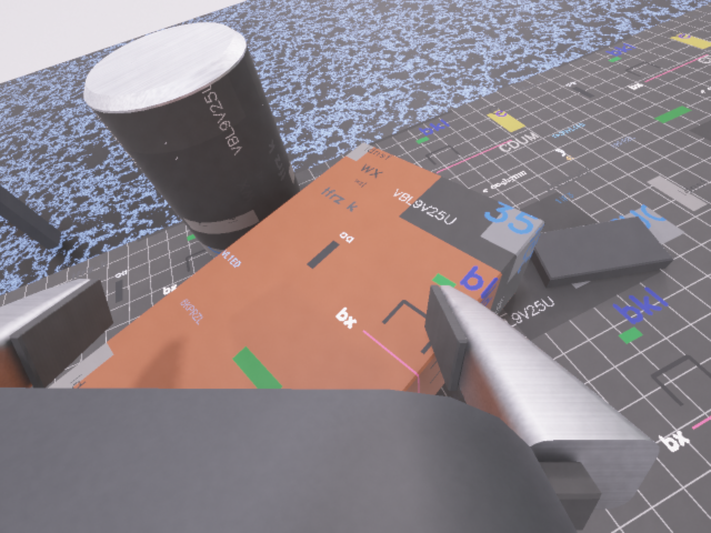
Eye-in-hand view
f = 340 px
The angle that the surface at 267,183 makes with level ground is 90 degrees.
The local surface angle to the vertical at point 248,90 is 0 degrees.
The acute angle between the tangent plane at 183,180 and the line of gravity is 0 degrees.
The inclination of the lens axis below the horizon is 53 degrees.
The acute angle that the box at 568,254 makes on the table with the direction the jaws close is 5 degrees.
